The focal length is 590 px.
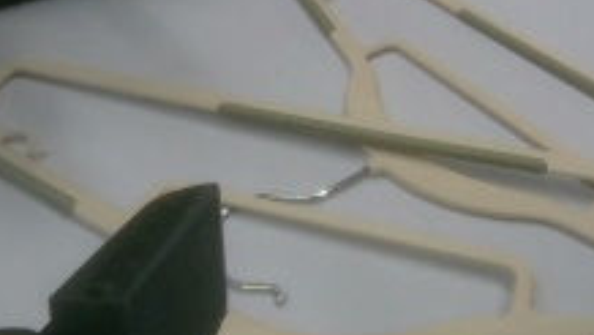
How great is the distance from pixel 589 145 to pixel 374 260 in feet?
0.383

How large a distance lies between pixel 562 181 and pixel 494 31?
0.393 feet

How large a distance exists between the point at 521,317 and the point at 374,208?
73 mm

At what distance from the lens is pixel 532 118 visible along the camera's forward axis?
27.0 cm

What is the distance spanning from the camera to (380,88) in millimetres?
297

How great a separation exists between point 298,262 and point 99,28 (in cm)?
21.7

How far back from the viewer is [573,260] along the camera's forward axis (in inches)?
8.23

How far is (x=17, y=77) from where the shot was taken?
1.091ft

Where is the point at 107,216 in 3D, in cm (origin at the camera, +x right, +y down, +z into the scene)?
(-7.4, 2.0, 24.8)

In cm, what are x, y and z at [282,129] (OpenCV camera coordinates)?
(-0.6, -1.8, 28.1)

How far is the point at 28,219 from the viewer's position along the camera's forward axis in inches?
9.98

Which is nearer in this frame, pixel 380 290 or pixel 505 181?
pixel 380 290

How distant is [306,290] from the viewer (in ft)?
0.698

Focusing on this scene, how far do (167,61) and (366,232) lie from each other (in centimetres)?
16.5

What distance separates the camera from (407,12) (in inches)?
13.84

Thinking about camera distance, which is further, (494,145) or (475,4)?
(475,4)

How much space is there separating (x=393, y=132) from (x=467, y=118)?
0.041m

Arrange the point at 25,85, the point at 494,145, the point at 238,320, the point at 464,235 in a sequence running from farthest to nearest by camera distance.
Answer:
the point at 25,85
the point at 494,145
the point at 464,235
the point at 238,320

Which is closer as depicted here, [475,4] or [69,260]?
[69,260]

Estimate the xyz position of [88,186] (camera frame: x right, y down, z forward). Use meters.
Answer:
(-0.087, 0.008, 0.265)

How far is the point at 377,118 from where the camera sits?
0.909 ft

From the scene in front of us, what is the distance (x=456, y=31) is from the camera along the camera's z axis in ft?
1.091

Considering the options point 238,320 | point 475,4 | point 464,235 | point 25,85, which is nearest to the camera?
point 238,320
